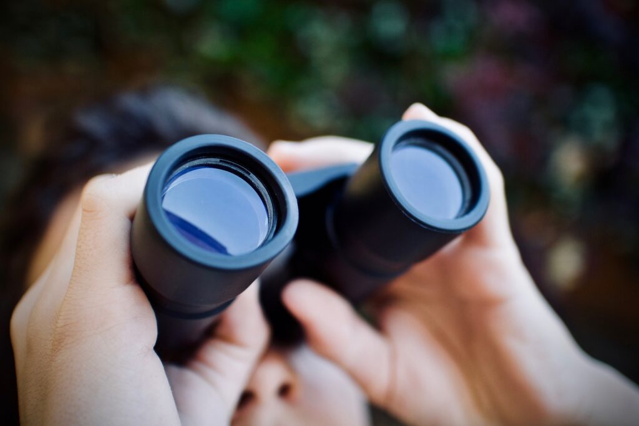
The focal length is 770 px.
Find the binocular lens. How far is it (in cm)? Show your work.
Position in the image: (218, 208)
Edge pixels: (164, 186), (270, 229)
Size in pixels = √((270 - 164)² + (229 - 186)²) = 114 px
True size ≈ 4.5 cm
Depth = focal length · true size / size in pixels = 770 · 4.5 / 114 = 30.4 cm
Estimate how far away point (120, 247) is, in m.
0.298
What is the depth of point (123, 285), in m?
0.294
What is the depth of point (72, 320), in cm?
29.3
